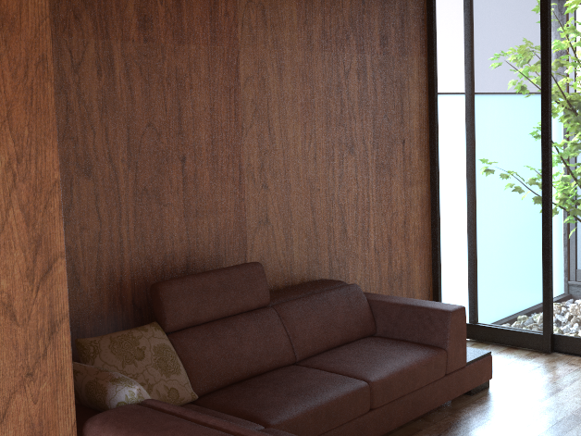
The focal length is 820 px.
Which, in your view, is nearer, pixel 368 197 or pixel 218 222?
pixel 218 222

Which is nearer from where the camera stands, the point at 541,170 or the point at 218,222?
the point at 218,222

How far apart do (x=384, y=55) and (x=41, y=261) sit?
3.07 meters

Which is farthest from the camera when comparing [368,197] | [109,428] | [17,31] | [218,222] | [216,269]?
[368,197]

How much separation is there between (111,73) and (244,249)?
3.66 feet

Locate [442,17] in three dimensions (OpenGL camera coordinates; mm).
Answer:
(927, 1227, -5060)

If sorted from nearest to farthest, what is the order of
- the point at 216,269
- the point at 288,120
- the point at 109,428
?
the point at 109,428 < the point at 216,269 < the point at 288,120

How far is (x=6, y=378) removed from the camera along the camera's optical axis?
83.5 inches

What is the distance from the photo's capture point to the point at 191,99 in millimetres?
3678

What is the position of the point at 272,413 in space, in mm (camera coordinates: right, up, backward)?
(-69, -730, -3082)

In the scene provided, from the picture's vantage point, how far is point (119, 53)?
3368mm

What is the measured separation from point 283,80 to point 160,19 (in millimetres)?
833

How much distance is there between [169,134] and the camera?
3594mm

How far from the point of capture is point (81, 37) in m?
3.22

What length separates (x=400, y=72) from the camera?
4.92 m

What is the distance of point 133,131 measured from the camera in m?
3.44

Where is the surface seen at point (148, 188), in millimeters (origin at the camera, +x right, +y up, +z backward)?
(-615, 128, -3518)

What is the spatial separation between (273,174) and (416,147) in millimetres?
1320

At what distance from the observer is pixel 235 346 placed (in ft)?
11.4

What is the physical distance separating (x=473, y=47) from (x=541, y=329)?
1.70 m

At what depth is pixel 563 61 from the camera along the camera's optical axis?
4.66 meters

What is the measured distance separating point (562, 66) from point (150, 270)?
263 cm

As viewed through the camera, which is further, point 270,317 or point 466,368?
point 466,368
